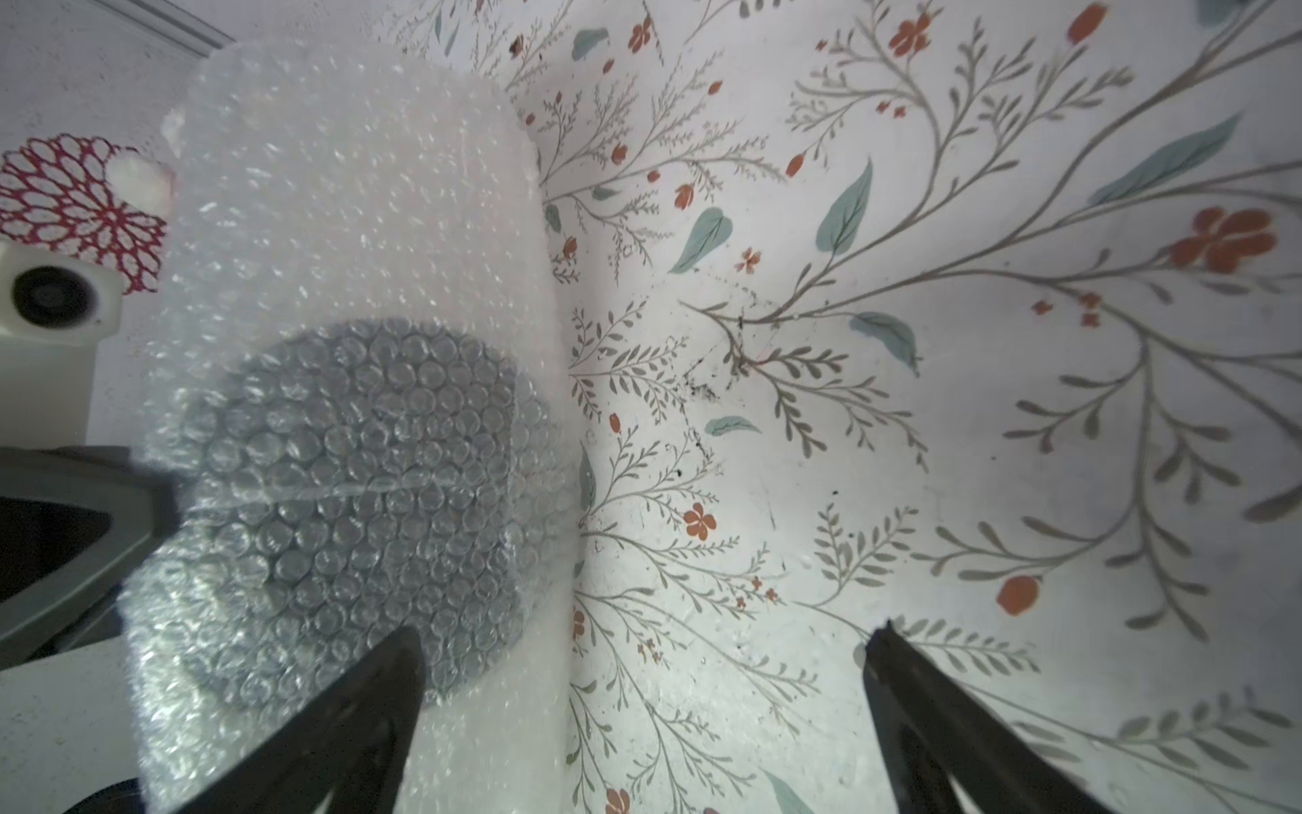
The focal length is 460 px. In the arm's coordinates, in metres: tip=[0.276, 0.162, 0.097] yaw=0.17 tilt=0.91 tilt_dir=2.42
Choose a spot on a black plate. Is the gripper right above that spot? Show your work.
Black plate: pixel (367, 492)
Going straight down, the gripper lands at: (801, 595)
Offset right in the picture ~ -0.113 m
Offset up in the picture ~ 0.032 m
Picture right, in the arm's axes = (cos(yaw), sin(yaw)) = (cos(0.17), sin(0.17)) = (0.986, 0.169)
Picture up, in the arm's axes = (-sin(yaw), cos(yaw)) = (-0.169, 0.986)
Move = offset right * picture right + offset up * picture up = -0.113 * (0.986, 0.169) + 0.032 * (-0.169, 0.986) = (-0.117, 0.012) m
New position = tip + move = (0.276, 0.162) + (-0.117, 0.012) = (0.159, 0.174) m
Length of the move = sqrt((-0.117)**2 + 0.012**2) = 0.118 m
Lined up (within 0.02 m)? 0.118 >= 0.02, so no
